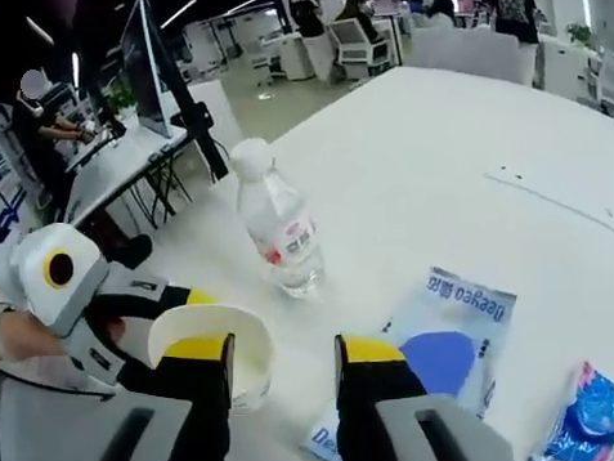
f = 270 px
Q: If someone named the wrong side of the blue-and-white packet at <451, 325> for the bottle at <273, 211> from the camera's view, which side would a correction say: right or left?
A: Left.
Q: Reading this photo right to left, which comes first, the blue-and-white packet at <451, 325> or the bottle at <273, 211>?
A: The blue-and-white packet.
